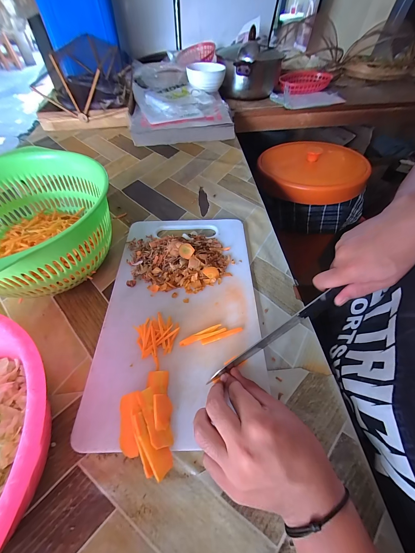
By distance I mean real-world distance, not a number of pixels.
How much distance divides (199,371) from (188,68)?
87.0 cm

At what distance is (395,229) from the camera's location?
0.734ft

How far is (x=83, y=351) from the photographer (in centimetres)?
27.1

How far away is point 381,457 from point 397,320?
4.68 inches

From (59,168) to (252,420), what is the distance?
0.410 m

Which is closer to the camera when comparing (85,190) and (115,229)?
(85,190)

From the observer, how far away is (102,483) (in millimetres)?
198

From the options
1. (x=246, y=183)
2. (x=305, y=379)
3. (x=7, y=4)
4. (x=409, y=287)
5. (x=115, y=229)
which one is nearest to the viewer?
(x=409, y=287)

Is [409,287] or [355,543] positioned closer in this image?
[355,543]

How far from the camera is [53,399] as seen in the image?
239 mm

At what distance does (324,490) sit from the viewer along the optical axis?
0.522 feet

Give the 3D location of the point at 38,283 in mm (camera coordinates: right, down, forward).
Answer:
(-191, 7, 250)

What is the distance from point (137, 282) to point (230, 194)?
27.3cm

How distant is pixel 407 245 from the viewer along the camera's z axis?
0.720 ft

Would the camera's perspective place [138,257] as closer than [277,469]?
No

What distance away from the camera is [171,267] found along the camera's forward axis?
1.053ft

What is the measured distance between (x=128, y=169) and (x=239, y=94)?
560mm

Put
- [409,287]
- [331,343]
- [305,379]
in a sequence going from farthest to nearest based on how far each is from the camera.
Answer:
1. [331,343]
2. [305,379]
3. [409,287]

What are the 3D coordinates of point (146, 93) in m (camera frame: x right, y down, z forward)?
(-0.194, -0.582, 0.703)

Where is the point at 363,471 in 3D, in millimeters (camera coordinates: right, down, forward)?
(142, 178, 202)

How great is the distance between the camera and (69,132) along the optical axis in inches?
25.57

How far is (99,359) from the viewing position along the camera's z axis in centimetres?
25.6

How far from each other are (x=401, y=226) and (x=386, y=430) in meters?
0.188
